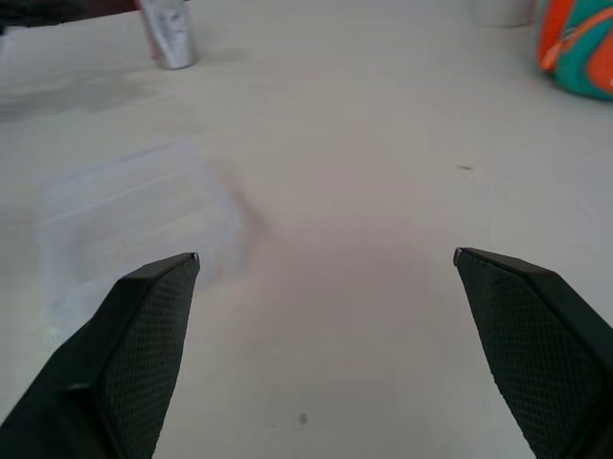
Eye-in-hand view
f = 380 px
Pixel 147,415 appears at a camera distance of 0.07 m.
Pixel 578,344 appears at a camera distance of 0.06 m.
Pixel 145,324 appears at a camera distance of 0.07 m.
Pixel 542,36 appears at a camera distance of 0.36 m.
